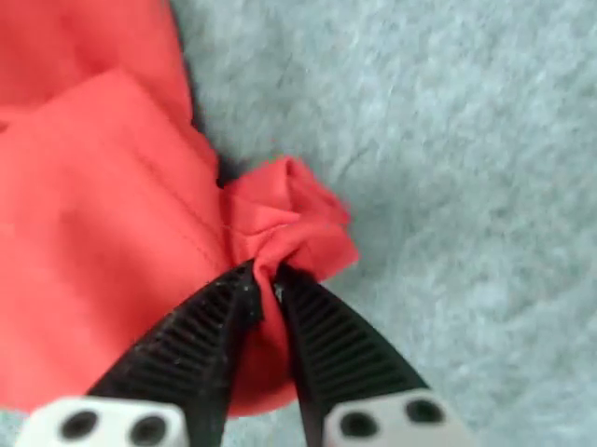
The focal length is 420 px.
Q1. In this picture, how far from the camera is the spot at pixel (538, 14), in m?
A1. Approximately 0.115 m.

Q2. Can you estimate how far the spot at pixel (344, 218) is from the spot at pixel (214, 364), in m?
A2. Approximately 0.074 m.

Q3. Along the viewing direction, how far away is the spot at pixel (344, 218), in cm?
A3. Approximately 14.9 cm.

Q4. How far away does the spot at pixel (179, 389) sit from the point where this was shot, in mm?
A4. Approximately 84 mm.

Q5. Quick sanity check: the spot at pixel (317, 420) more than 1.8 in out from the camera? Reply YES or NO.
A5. YES.

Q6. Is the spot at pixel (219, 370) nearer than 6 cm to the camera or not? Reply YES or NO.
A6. NO.

